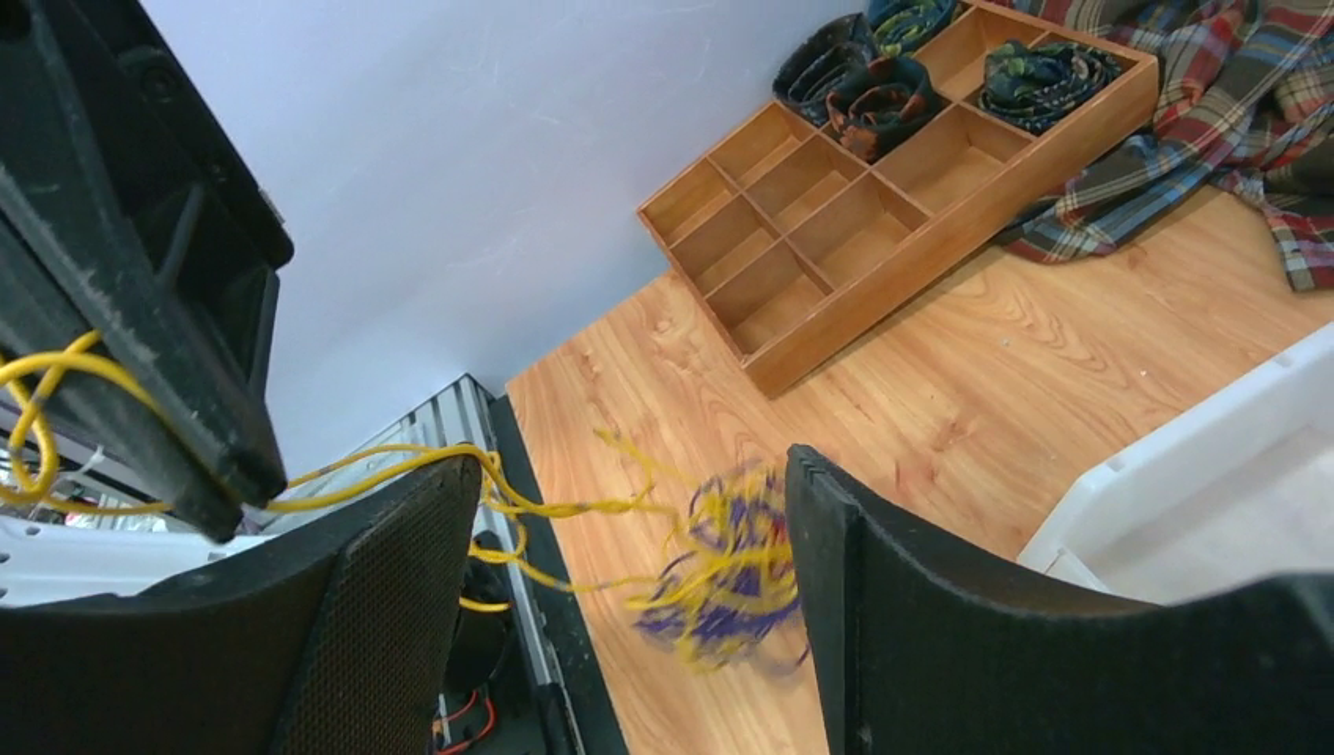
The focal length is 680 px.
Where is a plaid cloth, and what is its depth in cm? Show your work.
Location: (1043, 79)
Edge pixels: (986, 76), (1094, 95)
Size in pixels = sqrt((1094 - 986)^2 + (95 - 76)^2) = 110 px
True size: about 7.2 cm
Distance from the camera = focal length * true size / size in pixels = 680 * 7.2 / 110 = 44.5 cm
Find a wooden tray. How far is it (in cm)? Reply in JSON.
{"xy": [803, 235], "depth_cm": 54.9}
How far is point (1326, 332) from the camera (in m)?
0.311
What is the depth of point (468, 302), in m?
0.680
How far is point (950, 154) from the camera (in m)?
0.550
